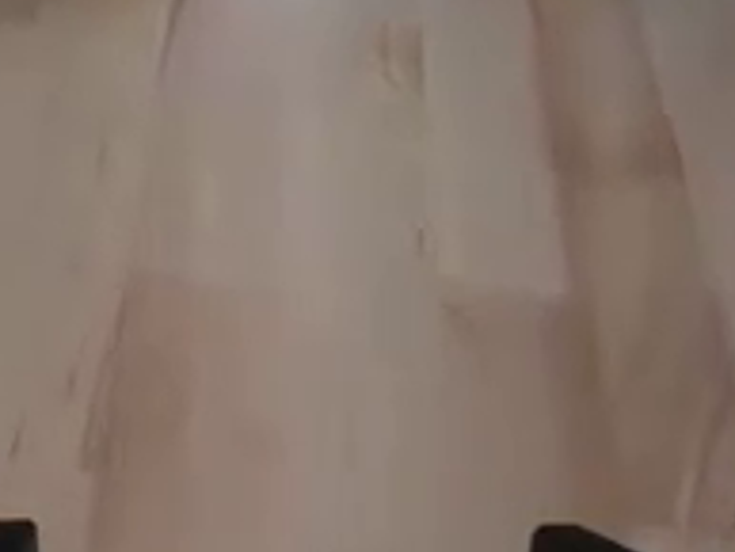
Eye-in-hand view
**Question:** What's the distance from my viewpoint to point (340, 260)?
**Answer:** 14.8 in or so.

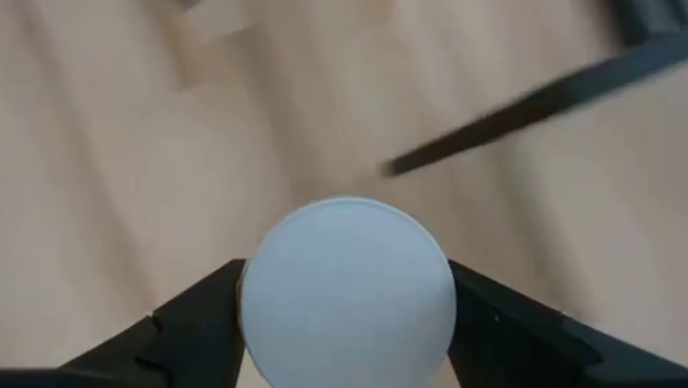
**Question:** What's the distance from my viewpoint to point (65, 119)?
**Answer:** 11.0 in or so.

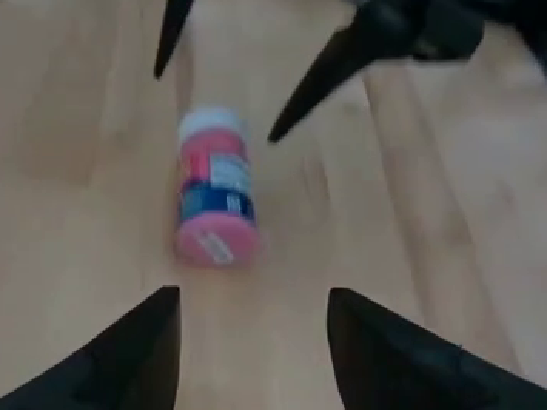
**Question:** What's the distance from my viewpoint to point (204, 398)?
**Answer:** 8.2 in or so.

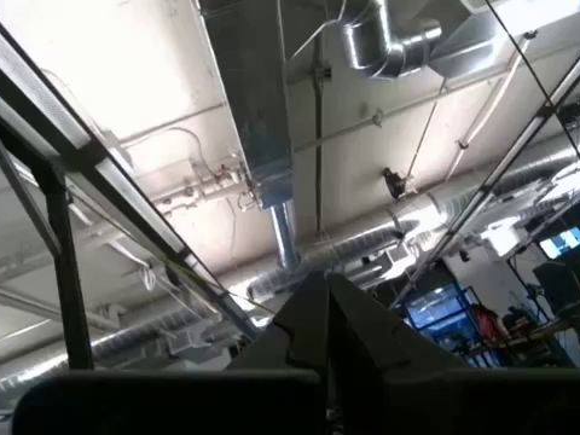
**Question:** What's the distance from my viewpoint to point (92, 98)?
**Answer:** 59.8 in or so.

